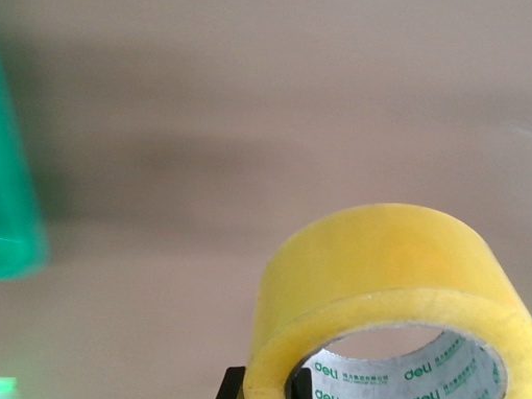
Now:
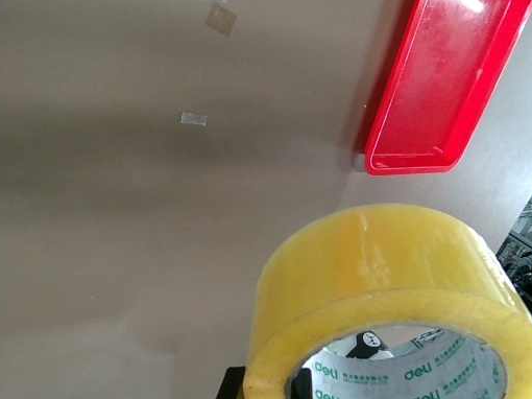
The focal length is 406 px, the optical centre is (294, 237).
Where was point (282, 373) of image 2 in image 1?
moved
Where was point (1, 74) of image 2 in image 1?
[376, 81]
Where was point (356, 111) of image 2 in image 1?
out of view
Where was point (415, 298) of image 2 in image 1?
moved
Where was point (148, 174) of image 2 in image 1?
[460, 183]
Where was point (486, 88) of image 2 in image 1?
out of view
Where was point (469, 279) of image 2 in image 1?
moved
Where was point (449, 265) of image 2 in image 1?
moved
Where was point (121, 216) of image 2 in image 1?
hidden
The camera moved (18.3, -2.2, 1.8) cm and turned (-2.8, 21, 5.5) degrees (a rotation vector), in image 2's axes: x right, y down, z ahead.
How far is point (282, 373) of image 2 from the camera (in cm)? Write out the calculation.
Same point in image 1: it moved, so can't triangulate
Estimated depth ≈ 13.7 cm
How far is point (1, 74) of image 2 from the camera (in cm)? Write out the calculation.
Same point in image 1: (376, 81)
Lens distortion: small
With the camera's turn undone = (376, 81) rotated by (2.8, -21, -5.5) degrees = (209, 57)
Shift in x = 209 − 1 = 208 px
Pixels from centre = 209 − 294 = -85 px
Depth = (focal length × move right − pixels from centre × move ahead) / shift = (406 × 18.3 − (-85) × 1.8) / 208 = (7429.8 − (-153)) / 208 = 7582.8 / 208 = 36.5 cm
